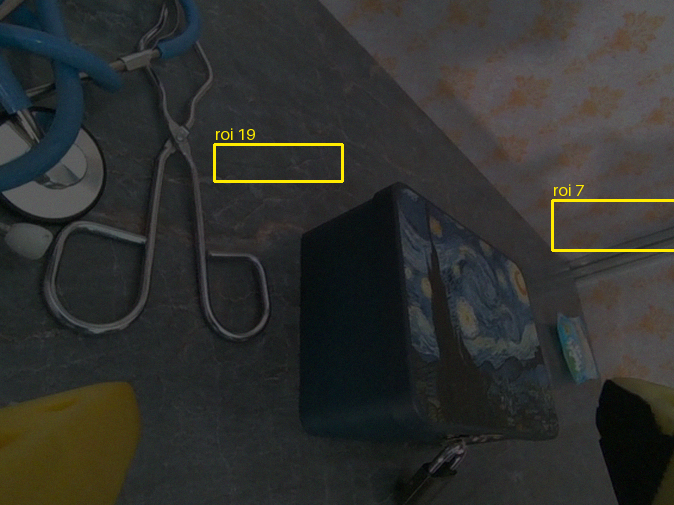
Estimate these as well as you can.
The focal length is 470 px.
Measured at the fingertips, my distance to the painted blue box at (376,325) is 135 mm.
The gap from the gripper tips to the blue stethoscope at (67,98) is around 163 mm.
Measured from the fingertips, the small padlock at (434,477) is 206 mm away.
